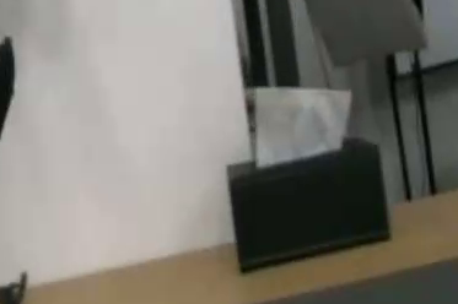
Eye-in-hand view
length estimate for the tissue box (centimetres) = 19
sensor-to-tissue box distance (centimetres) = 75
